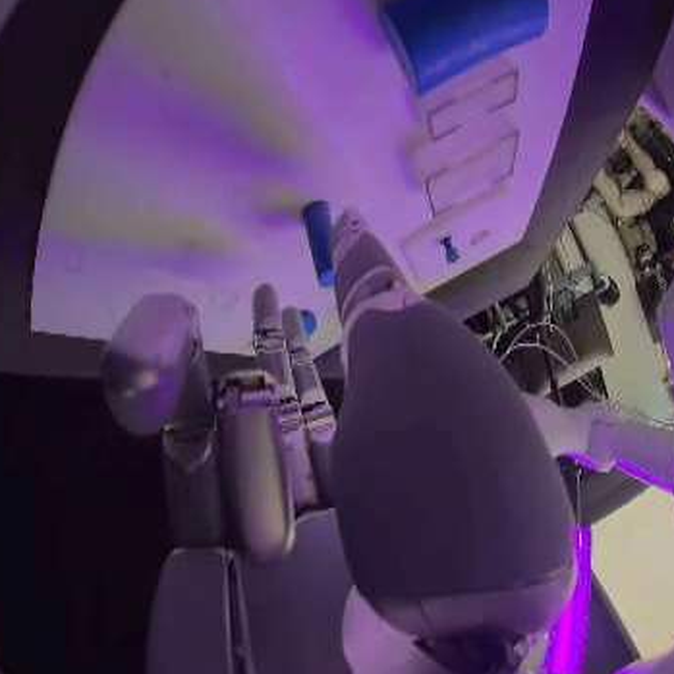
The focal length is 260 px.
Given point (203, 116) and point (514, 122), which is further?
point (514, 122)

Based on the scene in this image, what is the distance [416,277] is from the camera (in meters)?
0.30

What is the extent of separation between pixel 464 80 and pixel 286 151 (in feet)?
0.31

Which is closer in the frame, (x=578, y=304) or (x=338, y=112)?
(x=338, y=112)

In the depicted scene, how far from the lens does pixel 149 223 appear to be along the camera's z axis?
0.12 metres

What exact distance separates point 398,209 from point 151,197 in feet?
0.53

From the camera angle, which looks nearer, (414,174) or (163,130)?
(163,130)

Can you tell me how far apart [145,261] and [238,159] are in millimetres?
83

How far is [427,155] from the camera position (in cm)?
13.0

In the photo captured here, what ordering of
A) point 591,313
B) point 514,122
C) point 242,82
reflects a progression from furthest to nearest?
point 591,313, point 514,122, point 242,82

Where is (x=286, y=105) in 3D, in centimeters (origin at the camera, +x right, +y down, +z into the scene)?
(-2.4, -8.2, 9.9)

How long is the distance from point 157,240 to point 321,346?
0.941 ft

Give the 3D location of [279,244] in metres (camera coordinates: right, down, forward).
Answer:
(-0.041, -0.052, 0.177)

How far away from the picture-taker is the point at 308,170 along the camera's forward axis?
0.439 ft

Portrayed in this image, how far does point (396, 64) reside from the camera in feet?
0.30

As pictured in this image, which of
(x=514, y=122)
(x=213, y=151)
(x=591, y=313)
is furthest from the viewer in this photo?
(x=591, y=313)

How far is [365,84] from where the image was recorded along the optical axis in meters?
0.10

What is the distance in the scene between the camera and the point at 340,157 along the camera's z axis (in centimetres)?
13.2

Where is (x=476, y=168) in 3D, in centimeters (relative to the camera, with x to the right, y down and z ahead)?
(8.7, -8.8, 13.9)

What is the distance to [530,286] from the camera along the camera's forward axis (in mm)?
636

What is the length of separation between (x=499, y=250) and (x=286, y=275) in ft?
0.96

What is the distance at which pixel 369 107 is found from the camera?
0.11 meters
